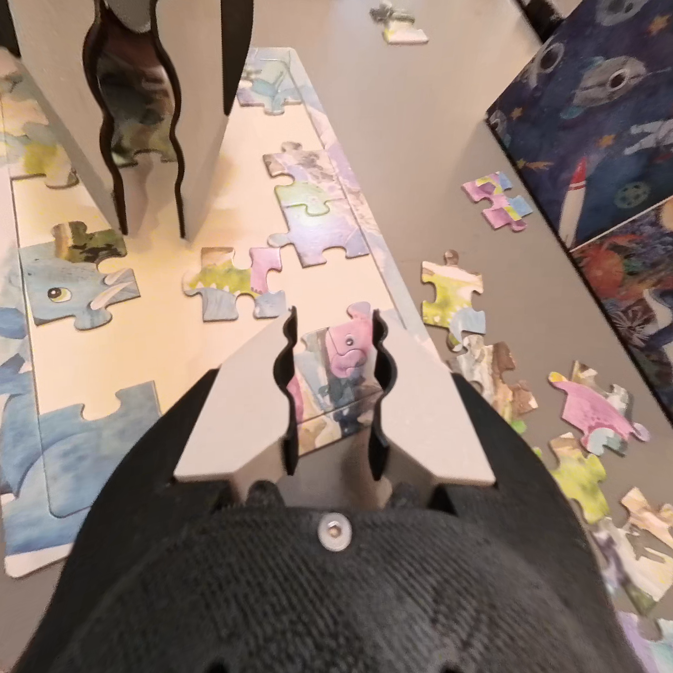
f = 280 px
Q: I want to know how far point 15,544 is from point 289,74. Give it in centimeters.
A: ~32.8 cm
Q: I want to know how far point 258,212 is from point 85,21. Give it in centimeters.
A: ~9.6 cm
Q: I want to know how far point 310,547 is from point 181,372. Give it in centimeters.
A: ~12.3 cm
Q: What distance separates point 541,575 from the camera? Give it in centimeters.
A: ~4.8 cm
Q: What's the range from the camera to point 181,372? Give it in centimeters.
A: ~14.4 cm
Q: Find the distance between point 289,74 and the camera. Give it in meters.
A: ~0.227 m
